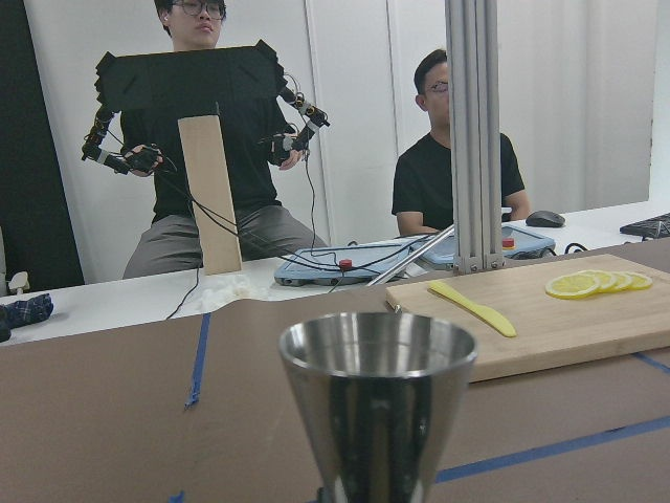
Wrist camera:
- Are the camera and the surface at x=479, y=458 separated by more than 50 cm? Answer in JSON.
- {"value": false}
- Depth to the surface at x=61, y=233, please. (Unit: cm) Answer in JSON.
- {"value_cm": 221.6}
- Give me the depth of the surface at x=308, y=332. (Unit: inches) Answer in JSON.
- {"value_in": 6.7}
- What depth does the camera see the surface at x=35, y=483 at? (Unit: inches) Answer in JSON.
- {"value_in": 13.9}
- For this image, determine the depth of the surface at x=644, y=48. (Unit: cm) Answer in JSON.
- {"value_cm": 214.9}
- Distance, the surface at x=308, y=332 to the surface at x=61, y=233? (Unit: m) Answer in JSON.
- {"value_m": 2.396}
